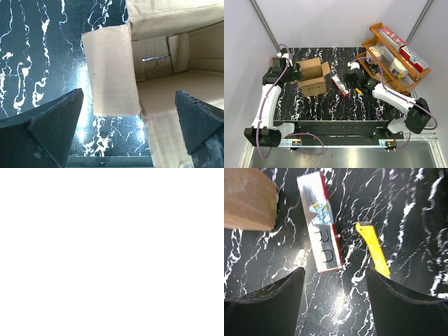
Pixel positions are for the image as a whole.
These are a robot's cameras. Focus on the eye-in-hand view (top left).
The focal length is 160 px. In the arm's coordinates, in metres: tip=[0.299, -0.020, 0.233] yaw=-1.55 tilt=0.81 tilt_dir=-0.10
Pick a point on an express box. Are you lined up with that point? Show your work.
Express box: pixel (203, 86)
Going straight down, the gripper lands at: (127, 90)
Offset right in the image: about 0.120 m
Offset up in the image: about -0.007 m (as if seen from straight overhead; perspective puts the point's pixel above the landing spot)
Image right, in the arm's axes = (cos(yaw), sin(yaw)) = (cos(-1.55), sin(-1.55)) = (0.021, -1.000)
Image up, in the arm's axes = (-sin(yaw), cos(yaw)) = (1.000, 0.021)
Move = offset right * image right + offset up * image up = 0.120 * (0.021, -1.000) + (-0.007) * (1.000, 0.021) = (-0.004, -0.120) m
New position = tip + move = (0.299, -0.020) + (-0.004, -0.120) = (0.295, -0.140) m
Length of the move = sqrt((-0.004)^2 + (-0.120)^2) = 0.120 m
Lined up (within 0.02 m)? 0.120 >= 0.02, so no
